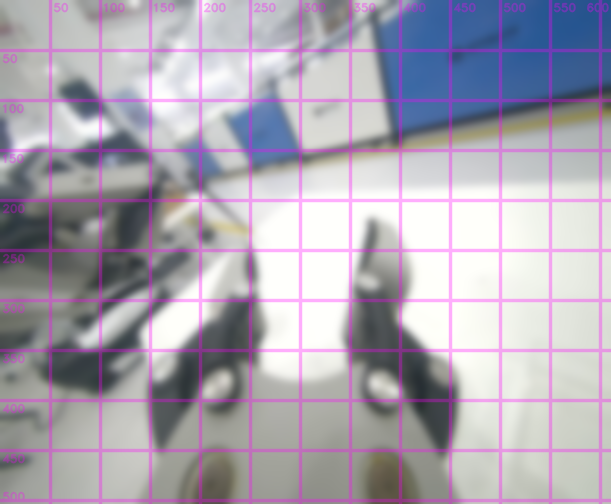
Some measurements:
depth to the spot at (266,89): 286 centimetres
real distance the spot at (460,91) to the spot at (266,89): 227 centimetres
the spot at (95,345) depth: 127 centimetres
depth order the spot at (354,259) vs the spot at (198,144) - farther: The spot at (198,144)
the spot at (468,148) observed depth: 168 centimetres
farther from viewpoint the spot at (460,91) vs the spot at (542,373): The spot at (460,91)
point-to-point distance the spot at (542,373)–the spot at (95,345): 191 centimetres
